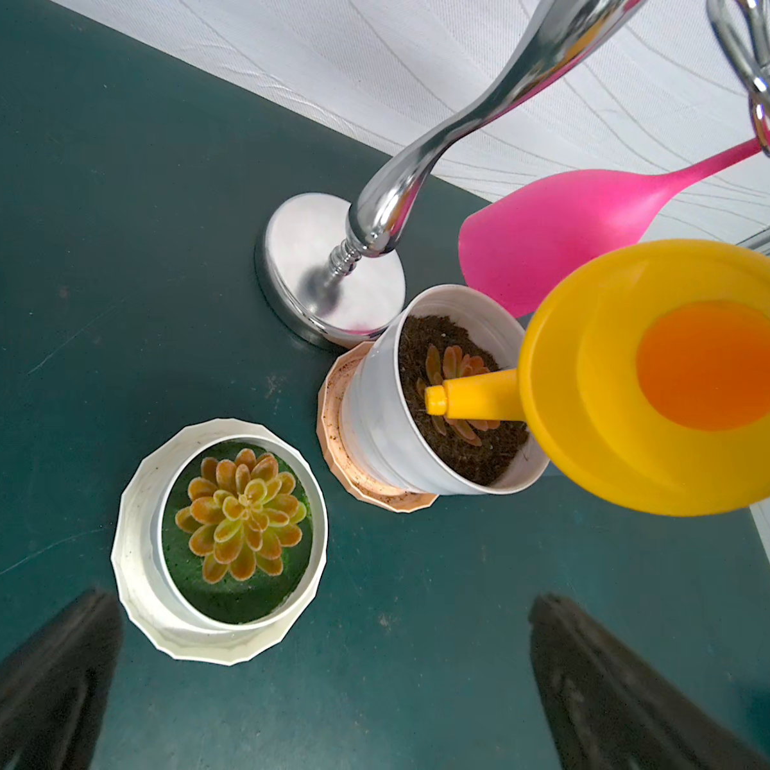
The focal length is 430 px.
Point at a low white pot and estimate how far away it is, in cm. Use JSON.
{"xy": [389, 450], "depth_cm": 26.9}
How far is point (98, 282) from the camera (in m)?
0.309
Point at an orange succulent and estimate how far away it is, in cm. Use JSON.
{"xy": [244, 511], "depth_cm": 21.2}
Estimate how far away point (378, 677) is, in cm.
30.0
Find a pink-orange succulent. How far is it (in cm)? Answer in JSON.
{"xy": [453, 364], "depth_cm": 28.3}
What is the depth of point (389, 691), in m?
0.300
